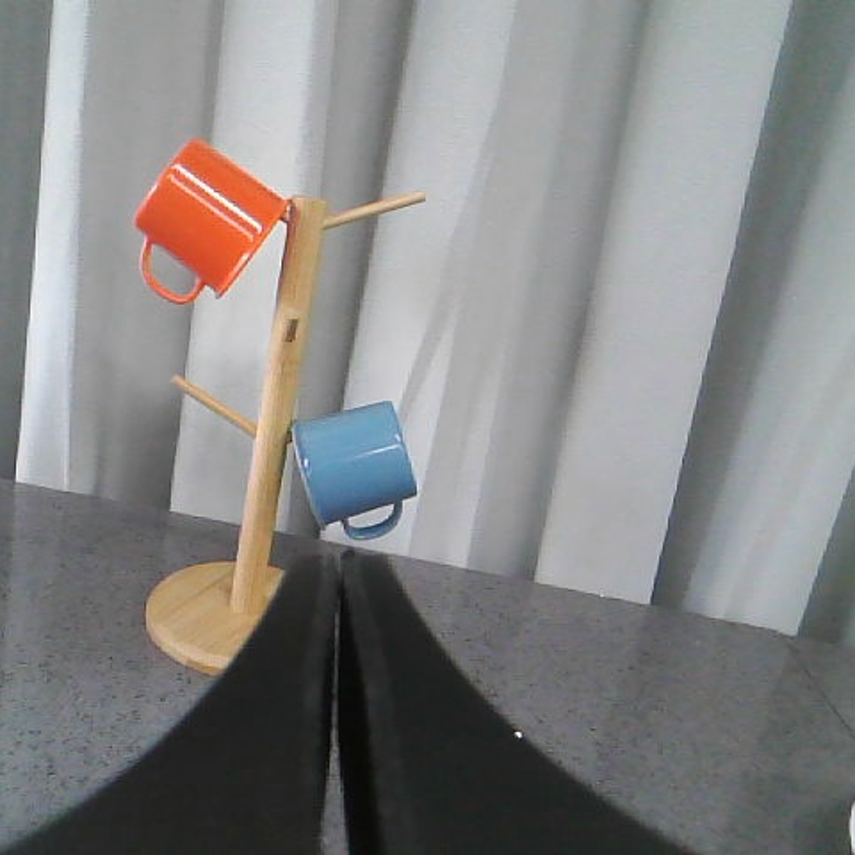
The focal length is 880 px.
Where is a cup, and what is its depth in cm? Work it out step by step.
Pixel: (207, 212)
Endpoints: (149, 194), (246, 263)
Size in the image = sqrt((246 - 149)^2 + (263 - 194)^2) = 119 px
True size: about 6.7 cm
Distance = focal length * true size / size in the image = 880 * 6.7 / 119 = 49.5 cm
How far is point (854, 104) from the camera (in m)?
0.60
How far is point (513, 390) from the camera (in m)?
0.70
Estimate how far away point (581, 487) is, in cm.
70.8
